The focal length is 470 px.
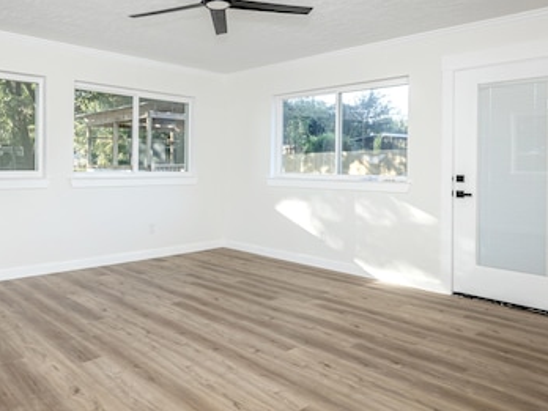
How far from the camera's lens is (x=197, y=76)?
20.4 feet

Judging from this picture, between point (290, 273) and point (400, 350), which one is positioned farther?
point (290, 273)

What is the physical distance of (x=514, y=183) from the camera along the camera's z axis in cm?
447

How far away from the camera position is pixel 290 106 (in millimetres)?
6138

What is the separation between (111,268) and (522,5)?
15.0ft

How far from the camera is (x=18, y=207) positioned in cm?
450

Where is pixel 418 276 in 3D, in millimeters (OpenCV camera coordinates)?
(1358, 664, 5013)

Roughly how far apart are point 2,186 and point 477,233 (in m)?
4.50

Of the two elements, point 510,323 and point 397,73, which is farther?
point 397,73

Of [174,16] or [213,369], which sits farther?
[174,16]

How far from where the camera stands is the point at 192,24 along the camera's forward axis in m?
4.15

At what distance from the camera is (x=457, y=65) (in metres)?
4.61

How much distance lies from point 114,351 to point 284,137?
3863 millimetres

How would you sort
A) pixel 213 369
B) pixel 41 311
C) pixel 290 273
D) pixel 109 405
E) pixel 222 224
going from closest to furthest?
1. pixel 109 405
2. pixel 213 369
3. pixel 41 311
4. pixel 290 273
5. pixel 222 224

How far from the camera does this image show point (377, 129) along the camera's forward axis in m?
5.30

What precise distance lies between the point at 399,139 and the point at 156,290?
2.89 m

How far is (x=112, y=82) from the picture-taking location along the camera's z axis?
5223mm

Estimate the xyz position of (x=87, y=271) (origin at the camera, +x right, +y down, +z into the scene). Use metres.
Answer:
(-2.02, 0.72, 4.97)

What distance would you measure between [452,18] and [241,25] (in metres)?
1.83

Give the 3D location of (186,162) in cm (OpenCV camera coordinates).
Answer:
(-120, -58, 633)

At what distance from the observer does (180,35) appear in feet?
14.7

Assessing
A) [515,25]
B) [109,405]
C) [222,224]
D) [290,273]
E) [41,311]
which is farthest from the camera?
[222,224]

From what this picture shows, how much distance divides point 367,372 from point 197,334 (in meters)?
1.14
